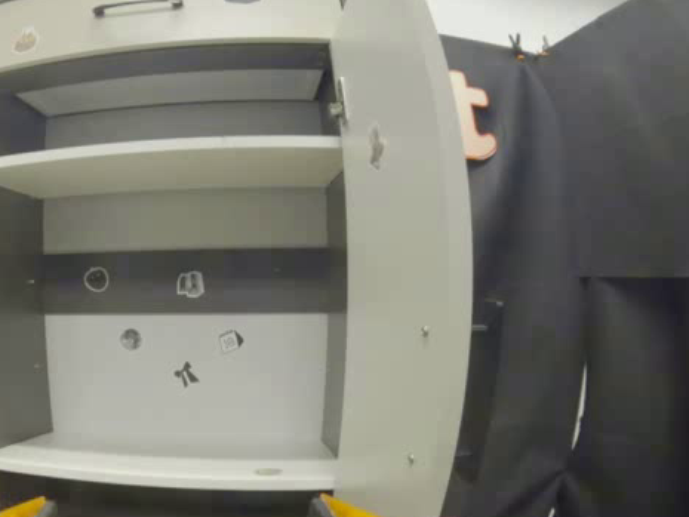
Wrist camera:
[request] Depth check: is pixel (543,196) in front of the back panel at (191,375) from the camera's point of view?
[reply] No.
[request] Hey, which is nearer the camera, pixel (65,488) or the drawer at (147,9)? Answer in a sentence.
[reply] It's the drawer at (147,9).
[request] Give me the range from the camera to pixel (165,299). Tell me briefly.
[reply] Looks like 33.0cm.
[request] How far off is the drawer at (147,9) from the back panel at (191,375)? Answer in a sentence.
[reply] I get 28.8cm.
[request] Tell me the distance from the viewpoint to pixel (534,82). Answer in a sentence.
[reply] I'd estimate 53.3cm.
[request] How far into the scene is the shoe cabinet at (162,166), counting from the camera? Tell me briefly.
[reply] Close to 24.8cm.
